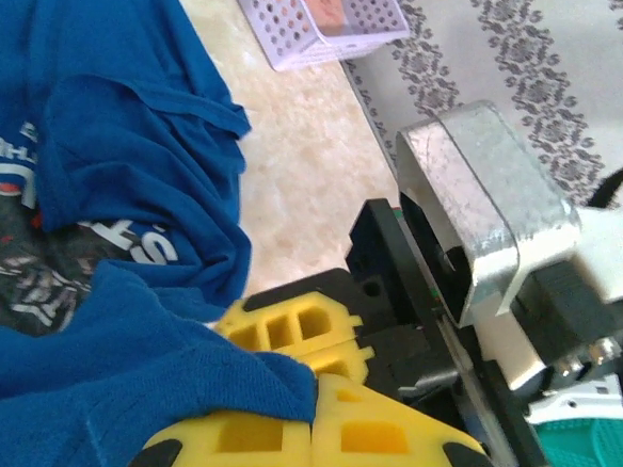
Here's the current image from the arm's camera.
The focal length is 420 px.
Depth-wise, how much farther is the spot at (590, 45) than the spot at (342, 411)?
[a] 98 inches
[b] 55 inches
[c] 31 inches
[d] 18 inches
[d]
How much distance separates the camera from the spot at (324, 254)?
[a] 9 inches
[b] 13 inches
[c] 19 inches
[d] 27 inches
[c]
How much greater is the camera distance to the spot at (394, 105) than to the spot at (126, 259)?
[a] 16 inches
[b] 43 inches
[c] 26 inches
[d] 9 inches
[a]
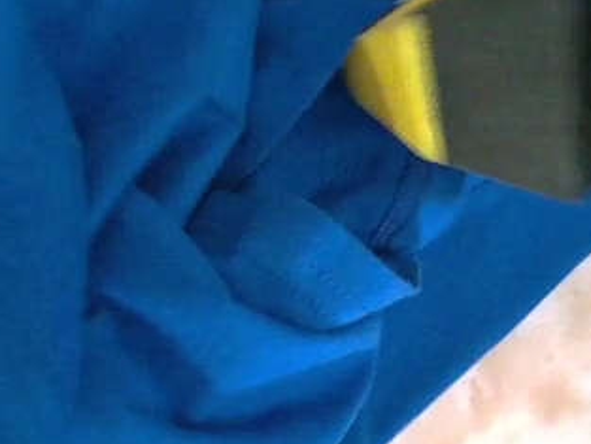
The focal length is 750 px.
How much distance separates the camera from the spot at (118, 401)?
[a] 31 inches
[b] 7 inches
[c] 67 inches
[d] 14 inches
[b]
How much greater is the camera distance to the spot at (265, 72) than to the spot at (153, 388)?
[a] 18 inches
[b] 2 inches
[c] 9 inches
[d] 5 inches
[b]
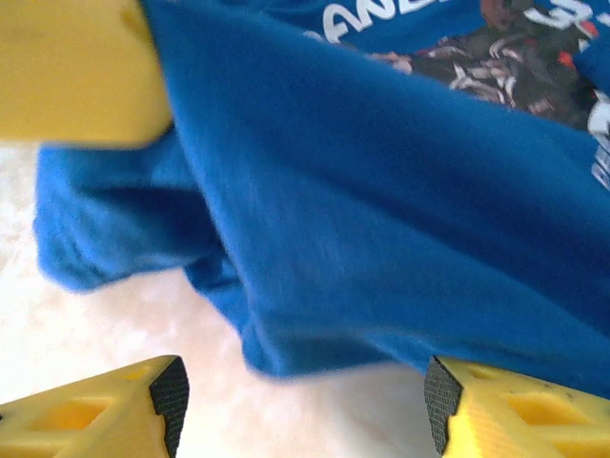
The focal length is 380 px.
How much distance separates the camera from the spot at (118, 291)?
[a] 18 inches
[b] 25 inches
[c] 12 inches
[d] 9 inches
[d]
